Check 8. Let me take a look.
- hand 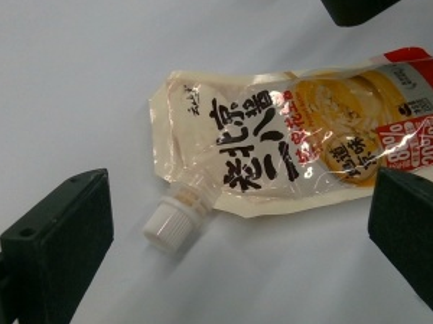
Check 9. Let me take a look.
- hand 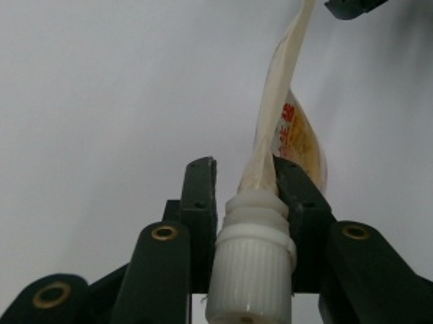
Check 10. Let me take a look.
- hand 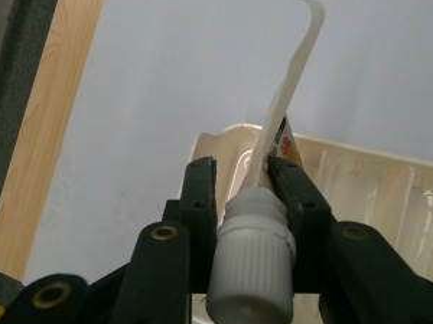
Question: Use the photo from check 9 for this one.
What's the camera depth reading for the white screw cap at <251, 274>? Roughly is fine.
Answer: Approximately 7 centimeters.

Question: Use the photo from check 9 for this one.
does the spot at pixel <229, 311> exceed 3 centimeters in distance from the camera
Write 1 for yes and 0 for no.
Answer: 1

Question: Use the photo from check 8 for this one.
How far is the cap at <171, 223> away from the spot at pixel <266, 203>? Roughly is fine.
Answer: It's about 5 centimeters.

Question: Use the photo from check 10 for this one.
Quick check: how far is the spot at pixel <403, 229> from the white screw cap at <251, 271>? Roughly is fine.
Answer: Around 24 centimeters, point to point.

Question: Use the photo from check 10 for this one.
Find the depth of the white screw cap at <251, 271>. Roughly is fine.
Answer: Roughly 7 centimeters.

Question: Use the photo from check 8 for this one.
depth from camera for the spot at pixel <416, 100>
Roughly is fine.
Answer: Looks like 15 centimeters.

